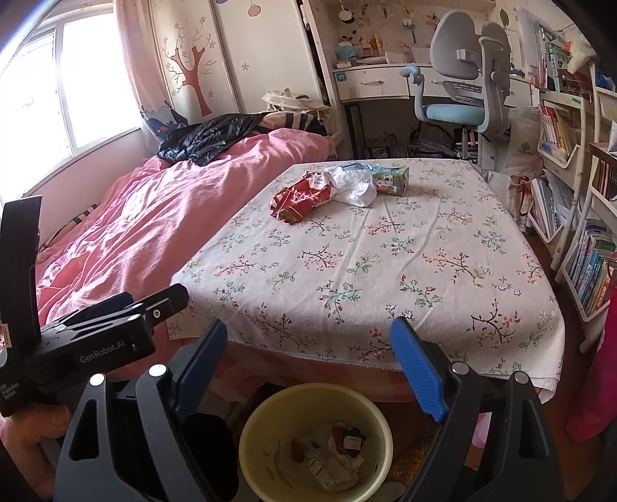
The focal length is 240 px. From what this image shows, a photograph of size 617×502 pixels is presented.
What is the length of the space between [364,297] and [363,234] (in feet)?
0.378

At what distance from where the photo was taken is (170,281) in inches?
13.03

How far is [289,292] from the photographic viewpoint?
0.250 meters

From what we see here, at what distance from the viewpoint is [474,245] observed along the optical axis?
9.44 inches

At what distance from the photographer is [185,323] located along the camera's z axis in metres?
0.313

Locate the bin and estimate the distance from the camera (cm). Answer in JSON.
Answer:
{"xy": [262, 432], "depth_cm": 30.4}

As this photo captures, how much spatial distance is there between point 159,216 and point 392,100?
5.815 feet

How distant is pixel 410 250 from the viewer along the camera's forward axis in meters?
0.265

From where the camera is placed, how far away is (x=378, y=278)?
0.786ft

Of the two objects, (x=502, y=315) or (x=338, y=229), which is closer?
(x=502, y=315)

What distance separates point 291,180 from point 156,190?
56.6 cm

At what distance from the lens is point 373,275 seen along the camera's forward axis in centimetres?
24.6

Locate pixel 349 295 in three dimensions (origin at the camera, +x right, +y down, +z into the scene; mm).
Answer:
(41, 35, 229)

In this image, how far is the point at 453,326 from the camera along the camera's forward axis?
17.3 cm

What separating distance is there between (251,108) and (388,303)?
1.580 m

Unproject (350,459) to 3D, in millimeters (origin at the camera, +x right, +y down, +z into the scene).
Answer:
(87, 415, 358)

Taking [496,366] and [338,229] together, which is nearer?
[496,366]

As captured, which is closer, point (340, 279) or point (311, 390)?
point (340, 279)
